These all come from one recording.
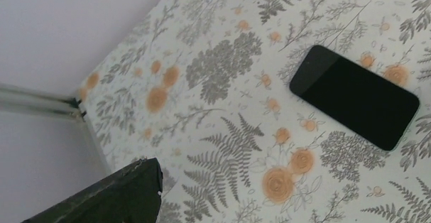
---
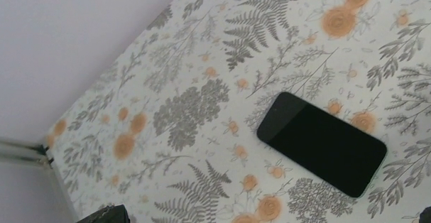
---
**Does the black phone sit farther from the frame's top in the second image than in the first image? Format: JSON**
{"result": "yes"}

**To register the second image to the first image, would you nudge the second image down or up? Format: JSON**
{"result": "up"}

